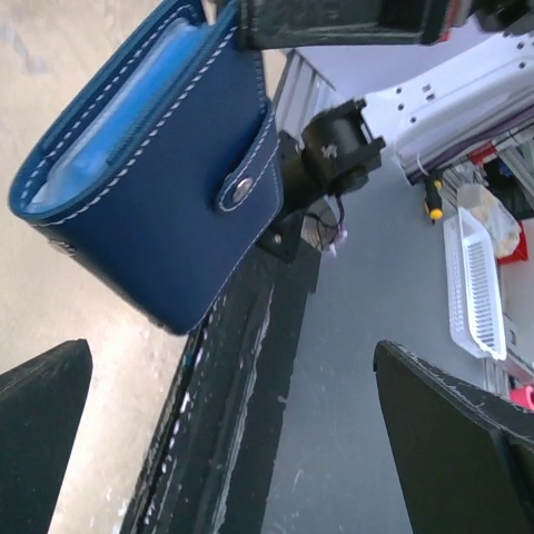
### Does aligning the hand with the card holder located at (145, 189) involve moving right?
Nope.

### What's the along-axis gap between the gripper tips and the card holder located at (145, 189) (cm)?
1.4 centimeters forward.

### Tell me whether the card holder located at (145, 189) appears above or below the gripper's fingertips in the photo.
Above.

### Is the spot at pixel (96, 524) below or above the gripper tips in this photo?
Below.

